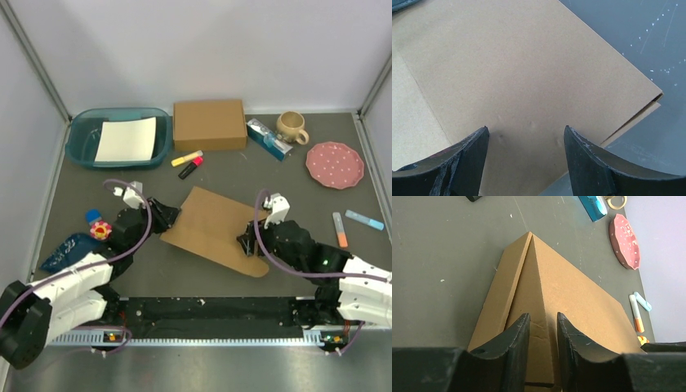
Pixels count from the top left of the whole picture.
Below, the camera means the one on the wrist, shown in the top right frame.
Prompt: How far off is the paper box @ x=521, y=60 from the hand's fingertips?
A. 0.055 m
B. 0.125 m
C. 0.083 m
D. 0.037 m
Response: C

